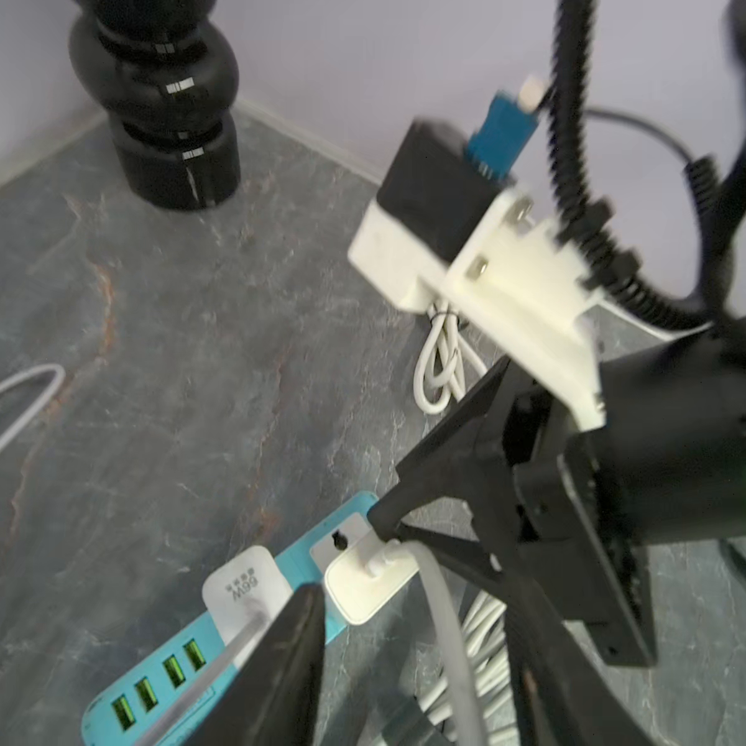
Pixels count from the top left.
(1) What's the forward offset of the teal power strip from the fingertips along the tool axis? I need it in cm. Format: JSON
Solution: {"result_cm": 3.7}
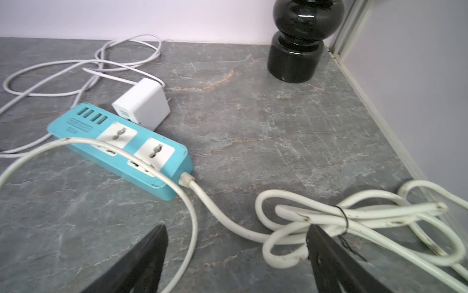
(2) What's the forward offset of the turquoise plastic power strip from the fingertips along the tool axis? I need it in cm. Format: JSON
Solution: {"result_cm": 11.5}
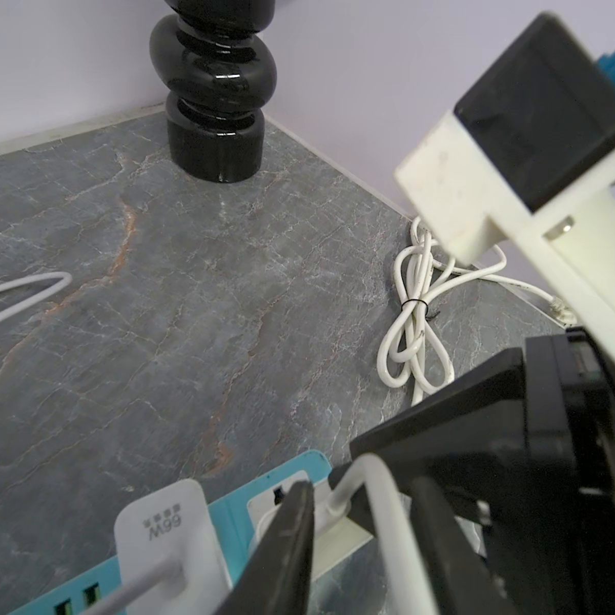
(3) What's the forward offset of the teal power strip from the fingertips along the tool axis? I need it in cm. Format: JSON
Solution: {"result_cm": 1.0}
